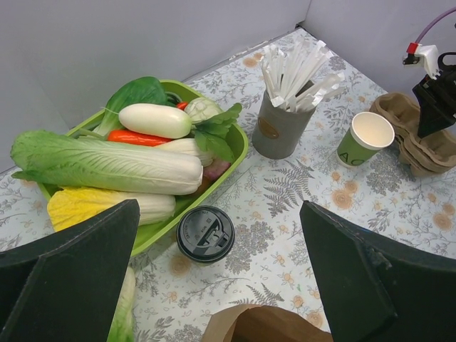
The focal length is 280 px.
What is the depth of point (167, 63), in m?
0.669
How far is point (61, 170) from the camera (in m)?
0.427
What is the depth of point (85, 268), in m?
0.092
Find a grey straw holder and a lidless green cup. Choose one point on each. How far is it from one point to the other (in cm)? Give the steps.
Grey straw holder: pixel (279, 127), depth ≈ 54.5 cm
Lidless green cup: pixel (369, 135), depth ≈ 55.7 cm
Gap across the image ≈ 18.4 cm
Depth gap = 55.7 - 54.5 = 1.2 cm
Straight-line distance = √(gap across the image² + depth gap²) = √(18.4² + 1.2²) = 18.4 cm
